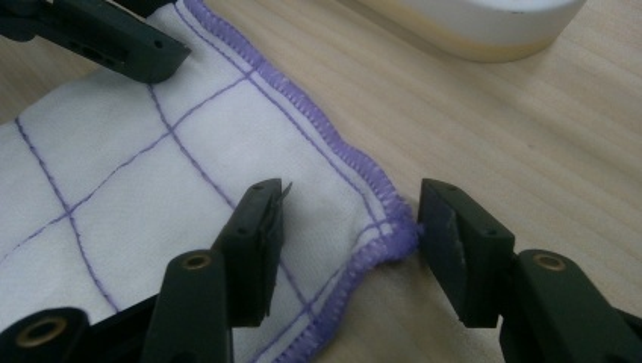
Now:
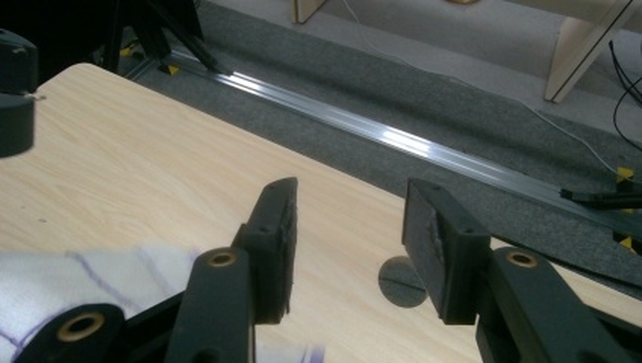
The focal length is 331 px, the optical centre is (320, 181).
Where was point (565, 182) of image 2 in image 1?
out of view
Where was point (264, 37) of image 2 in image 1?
out of view
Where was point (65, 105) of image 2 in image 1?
out of view
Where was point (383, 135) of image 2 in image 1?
out of view
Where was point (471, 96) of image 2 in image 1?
out of view
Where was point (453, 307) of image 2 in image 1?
on the gripper
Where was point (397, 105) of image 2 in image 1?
out of view
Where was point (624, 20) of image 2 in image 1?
out of view
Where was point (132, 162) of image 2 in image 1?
out of view
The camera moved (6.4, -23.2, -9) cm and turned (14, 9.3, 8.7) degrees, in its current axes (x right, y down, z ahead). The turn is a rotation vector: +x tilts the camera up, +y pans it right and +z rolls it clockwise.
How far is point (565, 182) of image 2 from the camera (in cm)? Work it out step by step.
Same point in image 1: out of view, so can't triangulate
Depth by eye ≈ 109.1 cm
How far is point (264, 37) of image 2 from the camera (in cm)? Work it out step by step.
Same point in image 1: out of view, so can't triangulate
Depth by eye ≈ 150.7 cm
